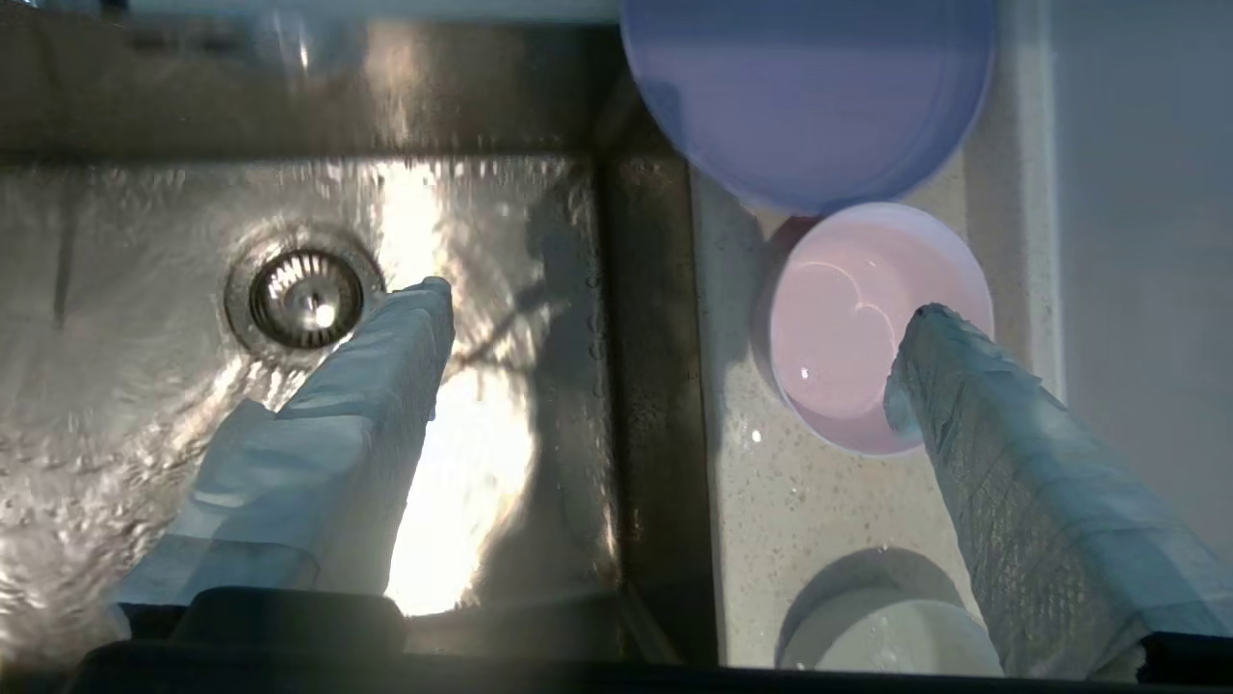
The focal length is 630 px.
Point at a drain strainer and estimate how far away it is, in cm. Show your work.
Pixel: (305, 276)
Endpoints: (252, 350), (344, 233)
Size in pixels = √((344 - 252)² + (350 - 233)²) = 149 px
Actual size ≈ 11.5 cm
Depth = focal length × actual size / size in pixels = 630 × 11.5 / 149 = 48.6 cm
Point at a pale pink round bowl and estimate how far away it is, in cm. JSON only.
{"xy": [879, 263], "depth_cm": 33.0}
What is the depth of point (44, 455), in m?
0.455
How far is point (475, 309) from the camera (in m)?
0.514
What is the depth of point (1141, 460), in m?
0.286
